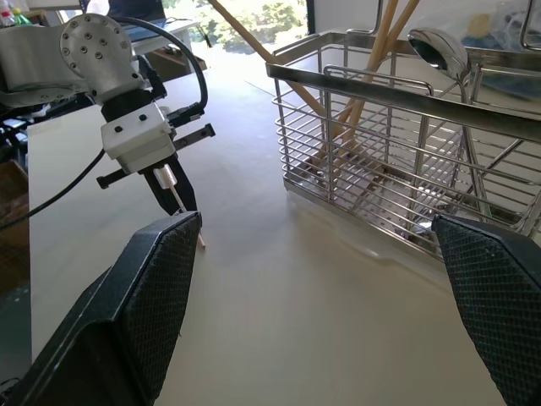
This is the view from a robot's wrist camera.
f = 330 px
How far is the metal spoon at pixel (434, 52) from me, looking through this camera?
[1] 2.2 centimeters
[2] 21.3 centimeters
[3] 10.0 centimeters
[4] 4.7 centimeters
[2]
Estimate the distance that separates the spot at pixel (465, 299) and the metal spoon at pixel (434, 52).
[1] 10.0 centimeters
[2] 18.7 centimeters
[3] 34.9 centimeters
[4] 5.4 centimeters
[2]
For this photo, is the spot at pixel (227, 178) or the spot at pixel (153, 331) closer to the camera?
[1] the spot at pixel (153, 331)
[2] the spot at pixel (227, 178)
[1]
Can you tell how far the spot at pixel (258, 130) is from the camera?
[1] 48.3 centimeters
[2] 30.1 centimeters
[1]
